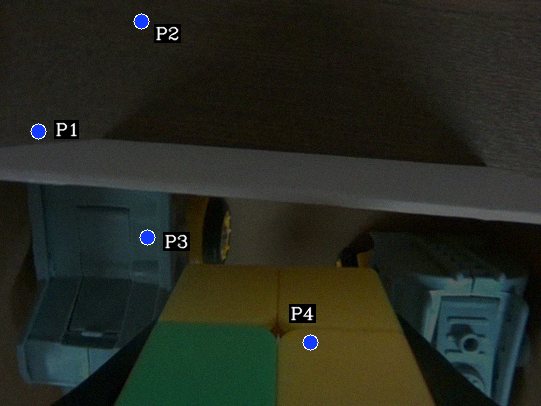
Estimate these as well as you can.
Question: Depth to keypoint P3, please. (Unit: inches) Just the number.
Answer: 4.7

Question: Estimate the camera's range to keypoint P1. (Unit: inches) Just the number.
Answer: 7.0

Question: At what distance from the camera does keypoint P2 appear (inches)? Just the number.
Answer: 6.5

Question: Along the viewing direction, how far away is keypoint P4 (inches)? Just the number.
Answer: 2.9

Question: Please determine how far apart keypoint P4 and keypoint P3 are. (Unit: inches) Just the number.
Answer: 2.7

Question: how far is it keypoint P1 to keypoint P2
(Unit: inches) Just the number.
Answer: 2.9

